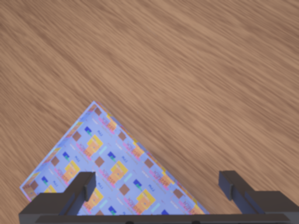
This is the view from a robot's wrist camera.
Measured from the camera, the tray near (x=114, y=170) is 24.3 cm away.
Looking through the camera, pixel (x=140, y=158) is about 23.6 cm away.
Relative to the camera, pixel (x=31, y=100) sits at a depth of 28.8 cm.
